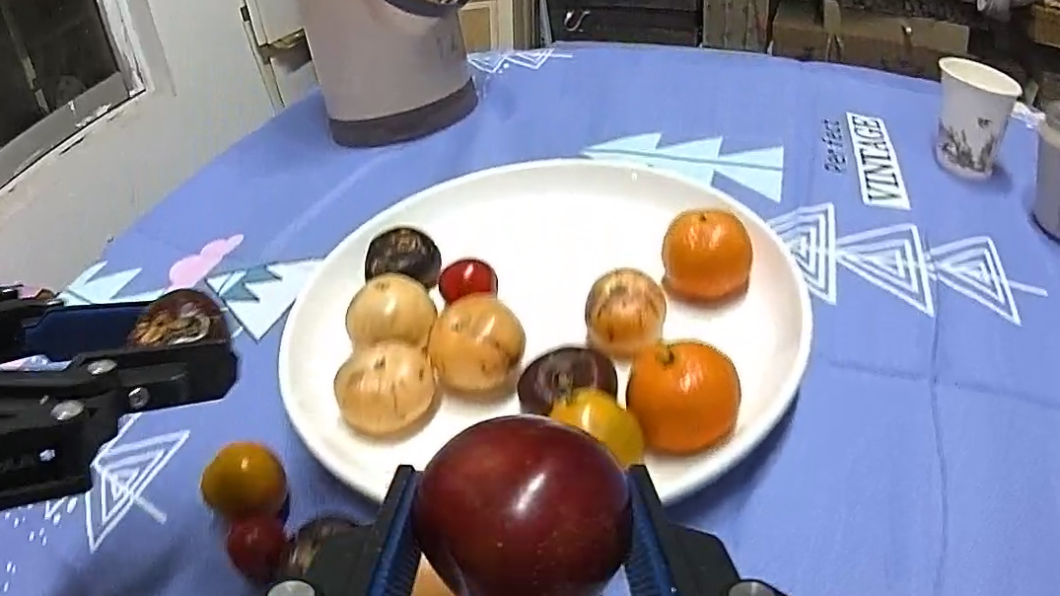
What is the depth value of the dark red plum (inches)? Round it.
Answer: 4 inches.
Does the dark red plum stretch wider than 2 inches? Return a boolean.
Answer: False
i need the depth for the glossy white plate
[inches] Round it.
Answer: 10 inches.
